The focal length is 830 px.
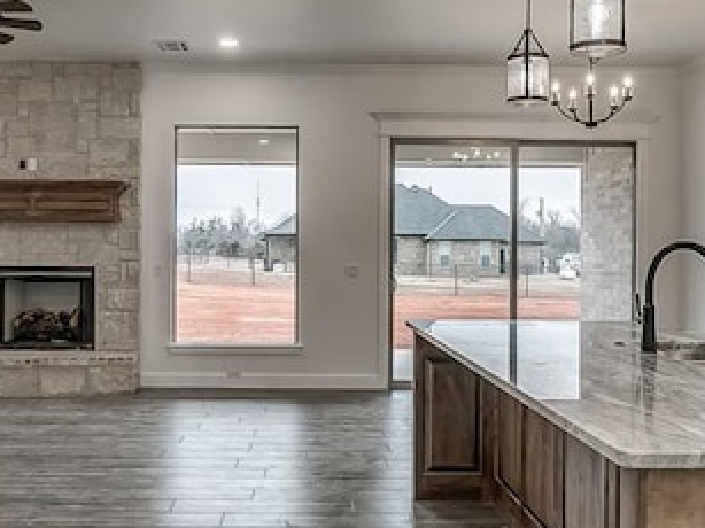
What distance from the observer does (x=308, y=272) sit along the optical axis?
792cm

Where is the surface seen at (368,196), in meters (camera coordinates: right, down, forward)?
(0.16, -0.64, 7.87)

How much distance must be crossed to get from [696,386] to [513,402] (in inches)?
59.5

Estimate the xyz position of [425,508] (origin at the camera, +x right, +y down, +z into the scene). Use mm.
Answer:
(368, 1211, 4060)

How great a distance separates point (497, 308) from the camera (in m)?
7.99

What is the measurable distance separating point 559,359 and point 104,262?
19.7 feet

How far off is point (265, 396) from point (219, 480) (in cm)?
299

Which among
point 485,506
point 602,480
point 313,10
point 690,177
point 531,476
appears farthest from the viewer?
point 690,177

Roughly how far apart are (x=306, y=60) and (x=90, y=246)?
2666 mm

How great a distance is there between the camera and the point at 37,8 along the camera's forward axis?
6194 millimetres

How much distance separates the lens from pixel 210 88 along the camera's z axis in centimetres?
792

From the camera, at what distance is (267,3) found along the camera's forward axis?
5.93 metres

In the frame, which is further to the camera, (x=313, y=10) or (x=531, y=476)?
(x=313, y=10)

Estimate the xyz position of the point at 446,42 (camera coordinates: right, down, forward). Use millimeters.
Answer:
(797, -1854, 6886)

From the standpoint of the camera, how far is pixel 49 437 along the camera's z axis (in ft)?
19.1

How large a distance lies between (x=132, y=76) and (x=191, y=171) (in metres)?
1.02

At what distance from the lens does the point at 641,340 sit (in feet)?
10.2

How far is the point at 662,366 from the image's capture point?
2589 millimetres

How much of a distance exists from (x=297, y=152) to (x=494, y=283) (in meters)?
2.29

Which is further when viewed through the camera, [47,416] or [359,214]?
[359,214]

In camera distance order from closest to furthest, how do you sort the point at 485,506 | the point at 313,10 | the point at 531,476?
the point at 531,476 → the point at 485,506 → the point at 313,10

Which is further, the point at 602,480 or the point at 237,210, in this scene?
the point at 237,210

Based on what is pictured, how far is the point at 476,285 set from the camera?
799 centimetres
